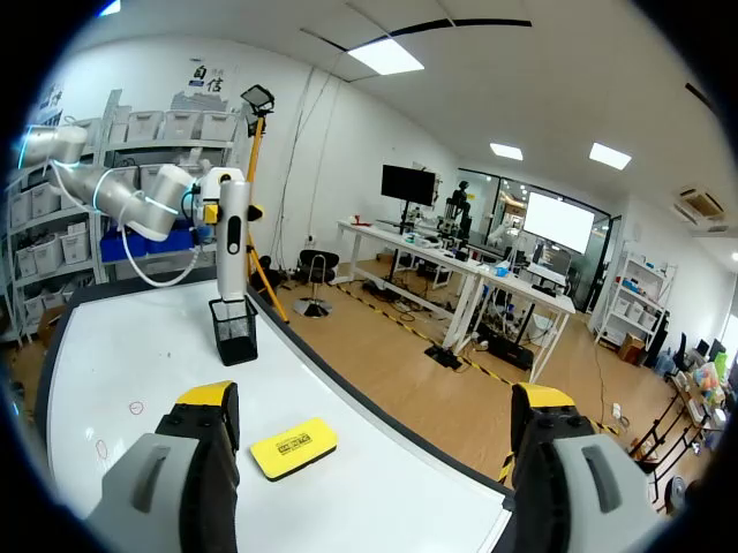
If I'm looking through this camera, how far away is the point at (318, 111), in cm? 239.7 cm
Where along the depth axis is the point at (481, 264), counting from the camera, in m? 1.901 m
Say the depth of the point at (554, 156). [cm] 297.4 cm
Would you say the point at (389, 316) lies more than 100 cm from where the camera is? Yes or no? Yes
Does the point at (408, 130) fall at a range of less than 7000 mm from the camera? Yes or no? Yes
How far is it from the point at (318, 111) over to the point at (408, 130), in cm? 190.3 cm
